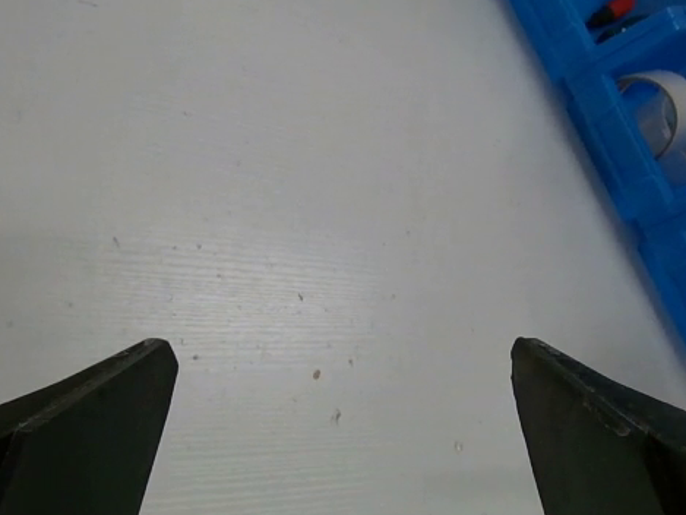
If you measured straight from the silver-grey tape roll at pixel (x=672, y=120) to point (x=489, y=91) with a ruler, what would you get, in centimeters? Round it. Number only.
16
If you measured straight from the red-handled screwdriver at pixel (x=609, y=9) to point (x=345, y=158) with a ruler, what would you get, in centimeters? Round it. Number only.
44
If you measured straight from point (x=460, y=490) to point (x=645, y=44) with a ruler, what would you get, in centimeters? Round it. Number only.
41
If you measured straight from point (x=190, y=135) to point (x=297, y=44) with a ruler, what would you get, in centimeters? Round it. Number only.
12
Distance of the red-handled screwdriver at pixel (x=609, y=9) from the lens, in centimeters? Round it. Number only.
64
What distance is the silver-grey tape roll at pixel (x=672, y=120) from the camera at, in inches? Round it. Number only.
19
